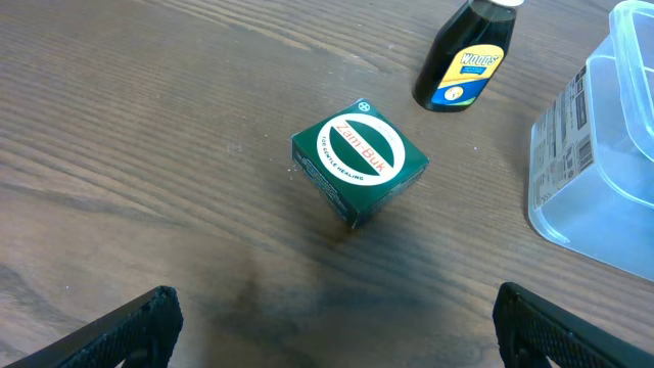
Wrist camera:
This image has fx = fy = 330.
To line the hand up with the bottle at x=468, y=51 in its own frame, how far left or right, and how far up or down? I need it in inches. right by 3.7 inches; up by 2.2 inches
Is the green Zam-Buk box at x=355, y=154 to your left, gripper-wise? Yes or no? no
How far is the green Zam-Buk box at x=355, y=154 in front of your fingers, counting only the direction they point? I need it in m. roughly 0.123 meters
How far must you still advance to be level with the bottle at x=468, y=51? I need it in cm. roughly 16.8 centimeters
